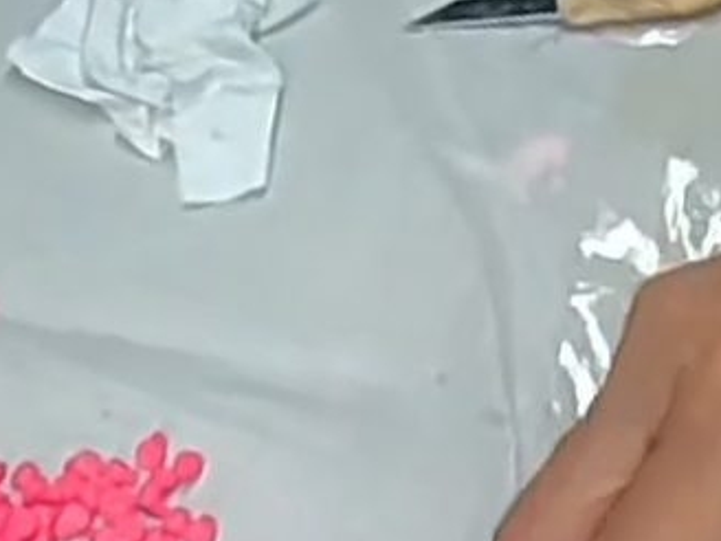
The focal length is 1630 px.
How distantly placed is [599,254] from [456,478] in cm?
6.3

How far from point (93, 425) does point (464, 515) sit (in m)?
0.082

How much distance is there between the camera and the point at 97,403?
0.352 meters

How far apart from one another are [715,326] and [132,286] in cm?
14.7

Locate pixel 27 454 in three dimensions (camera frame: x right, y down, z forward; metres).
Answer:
(-0.071, 0.039, 0.347)

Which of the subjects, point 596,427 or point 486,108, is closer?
point 596,427

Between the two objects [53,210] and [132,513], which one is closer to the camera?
[132,513]

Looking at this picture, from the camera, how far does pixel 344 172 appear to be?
0.380 m

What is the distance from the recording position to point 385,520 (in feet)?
1.099

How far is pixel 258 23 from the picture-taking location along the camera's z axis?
1.307 ft

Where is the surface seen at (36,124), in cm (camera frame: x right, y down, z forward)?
(-7.8, -3.5, 39.3)

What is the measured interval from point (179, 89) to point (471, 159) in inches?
2.82

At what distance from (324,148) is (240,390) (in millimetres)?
65

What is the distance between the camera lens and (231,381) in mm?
353

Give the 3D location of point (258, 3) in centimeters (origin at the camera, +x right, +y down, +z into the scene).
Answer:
(-2.5, -6.6, 39.9)

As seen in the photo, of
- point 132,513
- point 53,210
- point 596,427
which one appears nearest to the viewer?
point 596,427

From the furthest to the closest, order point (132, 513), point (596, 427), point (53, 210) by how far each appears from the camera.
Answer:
point (53, 210) > point (132, 513) > point (596, 427)

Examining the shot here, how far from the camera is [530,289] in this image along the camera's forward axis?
0.362m

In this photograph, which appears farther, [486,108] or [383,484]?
[486,108]

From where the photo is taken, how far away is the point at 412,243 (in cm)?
37.1

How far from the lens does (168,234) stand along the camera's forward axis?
0.374 metres

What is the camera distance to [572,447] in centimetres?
28.9
